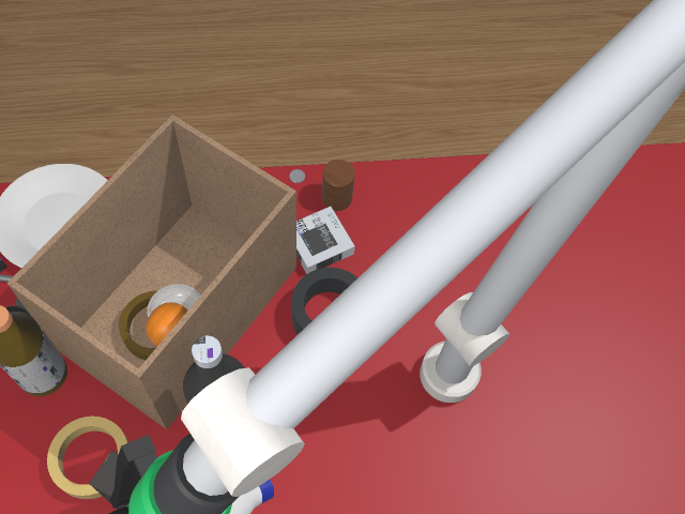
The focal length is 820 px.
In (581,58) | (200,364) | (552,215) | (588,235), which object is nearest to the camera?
(552,215)

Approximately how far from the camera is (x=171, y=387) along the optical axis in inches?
40.56

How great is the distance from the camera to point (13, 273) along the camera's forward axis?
120.4 cm

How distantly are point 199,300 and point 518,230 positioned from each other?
0.375 meters

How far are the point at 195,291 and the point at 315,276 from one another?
0.559 feet

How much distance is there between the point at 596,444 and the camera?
113.1 centimetres

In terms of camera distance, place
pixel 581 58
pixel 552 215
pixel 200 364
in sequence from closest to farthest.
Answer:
pixel 552 215 → pixel 200 364 → pixel 581 58

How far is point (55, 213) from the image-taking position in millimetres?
1247

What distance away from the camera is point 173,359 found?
98.1 centimetres

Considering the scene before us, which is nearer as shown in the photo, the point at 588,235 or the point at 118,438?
the point at 118,438

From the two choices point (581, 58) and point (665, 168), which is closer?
point (665, 168)

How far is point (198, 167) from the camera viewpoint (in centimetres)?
114.1

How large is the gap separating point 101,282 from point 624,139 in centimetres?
74.2

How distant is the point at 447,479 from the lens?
1.100m

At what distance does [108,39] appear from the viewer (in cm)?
258.2

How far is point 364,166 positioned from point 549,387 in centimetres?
44.6

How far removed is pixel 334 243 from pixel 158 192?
265 mm

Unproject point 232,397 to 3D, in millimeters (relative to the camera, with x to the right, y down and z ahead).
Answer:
(-77, 99, 576)

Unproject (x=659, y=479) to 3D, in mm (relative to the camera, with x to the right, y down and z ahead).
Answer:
(431, 301, 1114)

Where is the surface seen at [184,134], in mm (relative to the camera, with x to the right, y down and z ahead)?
(-208, -162, 1084)

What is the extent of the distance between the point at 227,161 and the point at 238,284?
0.537 ft

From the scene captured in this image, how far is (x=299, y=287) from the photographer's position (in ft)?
3.818
